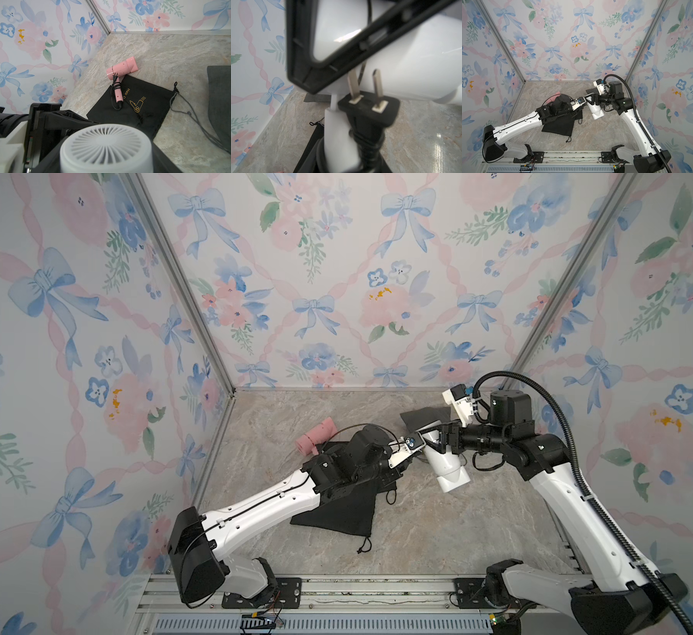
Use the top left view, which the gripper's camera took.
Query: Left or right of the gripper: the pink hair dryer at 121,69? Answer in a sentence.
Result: From the hand's current position, the pink hair dryer at 121,69 is to the right.
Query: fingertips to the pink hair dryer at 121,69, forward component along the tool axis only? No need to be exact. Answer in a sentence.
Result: Measured along the approach axis, the fingertips are short of the pink hair dryer at 121,69 by 0.44m.
